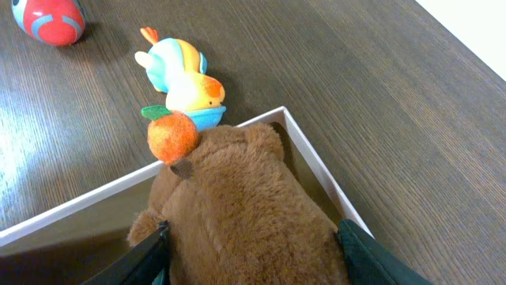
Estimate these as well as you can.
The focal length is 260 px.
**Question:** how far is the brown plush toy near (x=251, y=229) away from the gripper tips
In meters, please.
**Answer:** 0.013 m.

